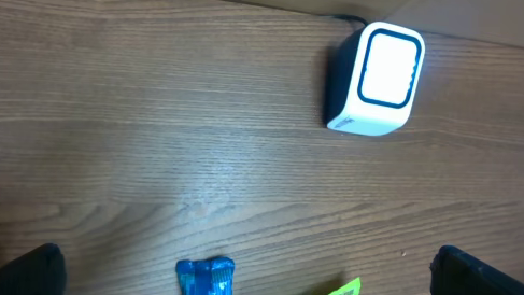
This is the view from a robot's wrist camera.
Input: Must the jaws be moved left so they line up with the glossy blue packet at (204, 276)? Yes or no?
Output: Yes.
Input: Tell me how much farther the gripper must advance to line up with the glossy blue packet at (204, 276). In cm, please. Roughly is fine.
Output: Approximately 20 cm.
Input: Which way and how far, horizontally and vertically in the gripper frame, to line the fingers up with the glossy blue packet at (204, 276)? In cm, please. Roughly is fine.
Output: 4 cm left, then 22 cm down.
